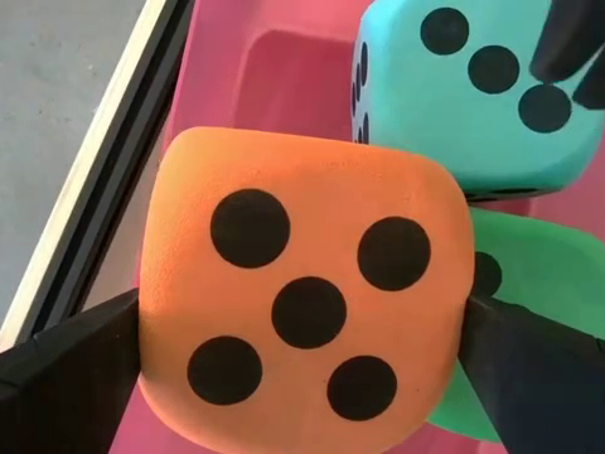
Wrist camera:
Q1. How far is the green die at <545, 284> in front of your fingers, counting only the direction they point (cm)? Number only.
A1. 0.5

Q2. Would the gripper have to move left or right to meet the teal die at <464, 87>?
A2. right

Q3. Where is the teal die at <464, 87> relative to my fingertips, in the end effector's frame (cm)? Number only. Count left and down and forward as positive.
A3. [-4.6, -5.4, 2.4]

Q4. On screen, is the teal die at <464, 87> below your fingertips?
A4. no

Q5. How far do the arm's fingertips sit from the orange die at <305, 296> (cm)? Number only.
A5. 1.9

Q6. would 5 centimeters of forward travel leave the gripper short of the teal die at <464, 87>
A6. no

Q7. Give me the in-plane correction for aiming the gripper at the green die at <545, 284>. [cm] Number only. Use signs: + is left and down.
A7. [-6.9, -0.2]

